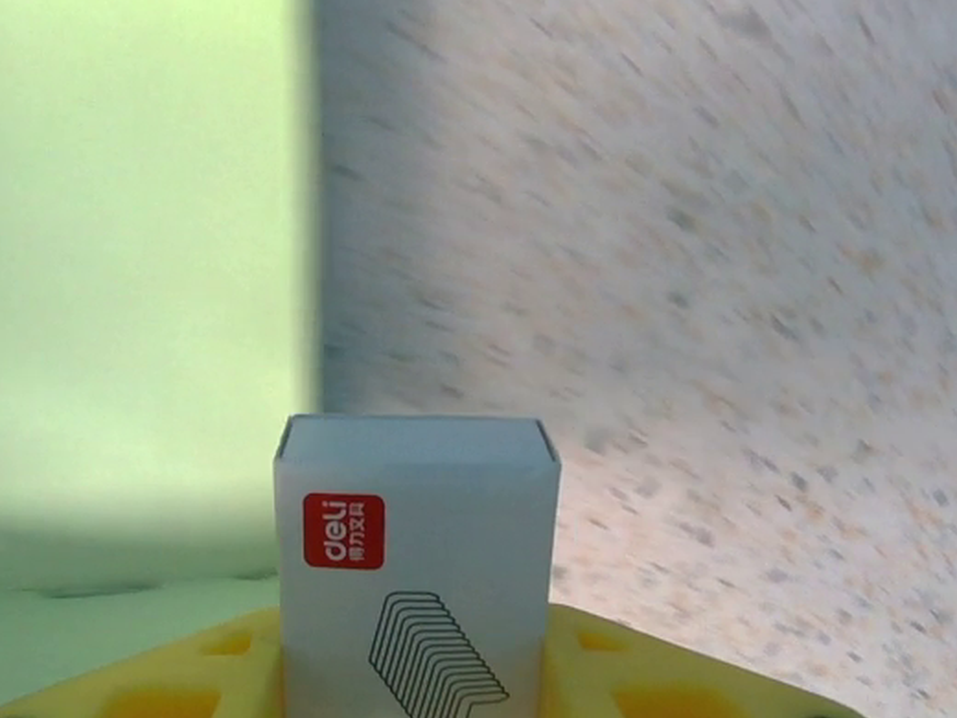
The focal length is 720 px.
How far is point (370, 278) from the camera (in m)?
0.160
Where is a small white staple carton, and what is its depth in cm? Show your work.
Location: (416, 520)
Endpoints: (282, 613), (547, 613)
Size in pixels = 547 - 282 = 265 px
True size ≈ 2.8 cm
Depth = focal length · true size / size in pixels = 720 · 2.8 / 265 = 7.6 cm
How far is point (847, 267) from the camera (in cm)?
16.0
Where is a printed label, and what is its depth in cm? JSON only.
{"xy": [343, 523], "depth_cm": 7.4}
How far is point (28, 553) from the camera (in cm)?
16.4
